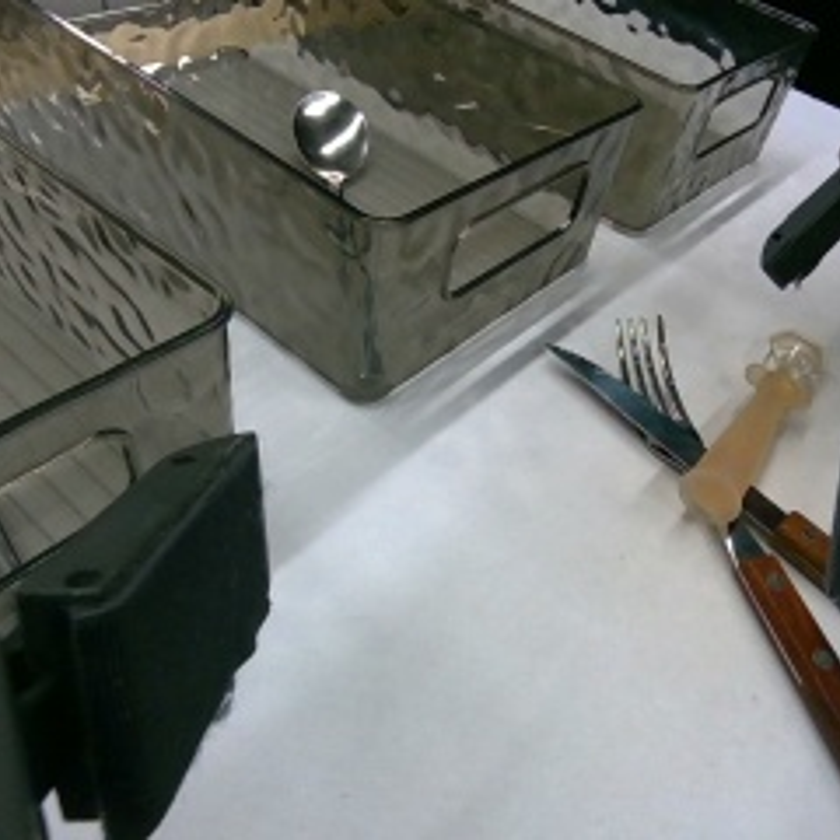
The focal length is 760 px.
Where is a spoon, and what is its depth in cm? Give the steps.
Position in the image: (334, 141)
Edges: (299, 103), (363, 167)
Span in pixels = √((363 - 299)² + (167 - 103)²) = 91 px
Physical span ≈ 4.1 cm
Distance from the camera = focal length × physical span / span in pixels = 760 × 4.1 / 91 = 34.2 cm
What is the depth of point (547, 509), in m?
0.252
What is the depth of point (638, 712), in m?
0.209
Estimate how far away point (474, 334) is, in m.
0.302
